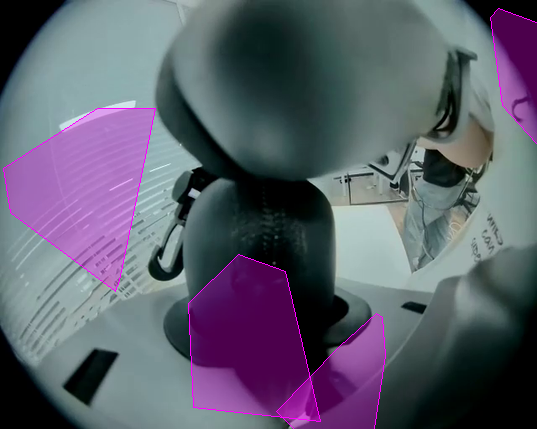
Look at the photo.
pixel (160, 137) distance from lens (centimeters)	33.6
